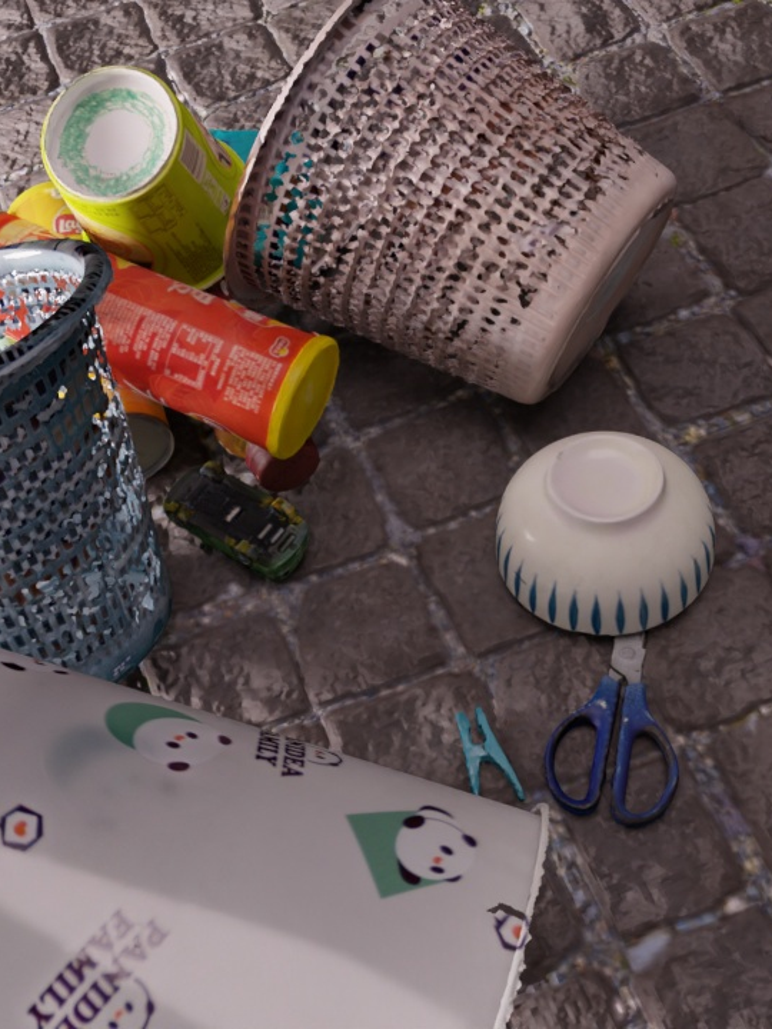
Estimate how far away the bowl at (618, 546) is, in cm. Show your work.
Opposite edges: (495, 529), (715, 529)
True size parallel to the image plane ~ 11.7 cm
Size in pixels = 715 - 495 = 220 px
Focal length ~ 1310 px
Depth = focal length * true size / size in pixels = 1310 * 11.7 / 220 = 69.7 cm
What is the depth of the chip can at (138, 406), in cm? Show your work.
Opposite edges: (27, 187), (170, 459)
True size parallel to the image plane ~ 19.7 cm
Size in pixels = sqrt((170 - 27)**2 + (459 - 187)**2) = 307 px
Depth = focal length * true size / size in pixels = 1310 * 19.7 / 307 = 84.1 cm
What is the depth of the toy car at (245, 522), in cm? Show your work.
Opposite edges: (171, 486), (304, 555)
True size parallel to the image plane ~ 8.7 cm
Size in pixels = sqrt((304 - 171)**2 + (555 - 486)**2) = 150 px
Depth = focal length * true size / size in pixels = 1310 * 8.7 / 150 = 76.0 cm
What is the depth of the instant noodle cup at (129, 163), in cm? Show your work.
Opposite edges: (52, 103), (224, 275)
True size parallel to the image plane ~ 14.1 cm
Size in pixels = sqrt((224 - 52)**2 + (275 - 103)**2) = 243 px
Depth = focal length * true size / size in pixels = 1310 * 14.1 / 243 = 76.0 cm
